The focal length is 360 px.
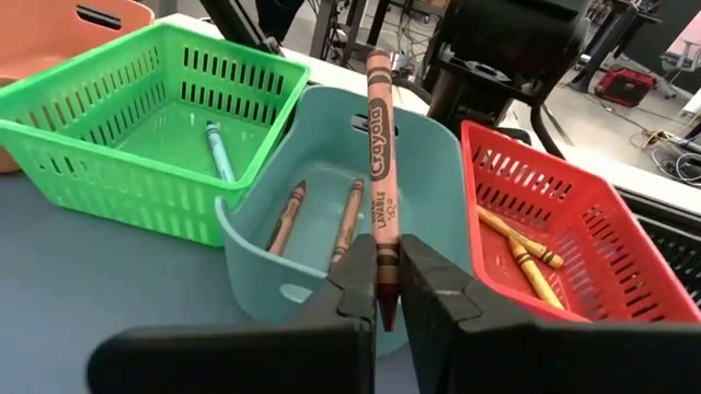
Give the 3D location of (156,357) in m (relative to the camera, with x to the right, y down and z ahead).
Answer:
(-0.019, 0.016, 0.035)

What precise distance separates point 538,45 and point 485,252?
13.5 centimetres

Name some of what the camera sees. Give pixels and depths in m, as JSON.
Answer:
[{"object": "red bin", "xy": [570, 229], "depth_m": 0.253}, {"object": "teal bin", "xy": [328, 219], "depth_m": 0.222}, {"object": "brown crayon", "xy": [379, 164], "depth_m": 0.107}, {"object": "green bin", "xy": [142, 120], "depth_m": 0.241}]

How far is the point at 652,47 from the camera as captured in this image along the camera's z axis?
13.622 feet

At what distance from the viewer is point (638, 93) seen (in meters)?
3.918

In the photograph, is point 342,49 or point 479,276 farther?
point 342,49

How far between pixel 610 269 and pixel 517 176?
0.082 m

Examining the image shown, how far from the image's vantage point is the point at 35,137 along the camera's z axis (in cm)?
13.7

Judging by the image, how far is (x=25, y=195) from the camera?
18.0 centimetres

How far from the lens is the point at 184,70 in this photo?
0.261m

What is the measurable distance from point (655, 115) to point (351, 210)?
5.128m

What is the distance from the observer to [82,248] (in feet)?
0.546

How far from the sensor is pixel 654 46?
4.135m

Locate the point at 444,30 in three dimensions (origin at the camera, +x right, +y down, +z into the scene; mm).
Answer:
(66, -116, 247)

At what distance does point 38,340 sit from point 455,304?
0.157m

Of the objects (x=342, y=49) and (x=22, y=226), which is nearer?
(x=22, y=226)

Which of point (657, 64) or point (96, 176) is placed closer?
point (96, 176)

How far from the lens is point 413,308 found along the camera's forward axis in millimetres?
84
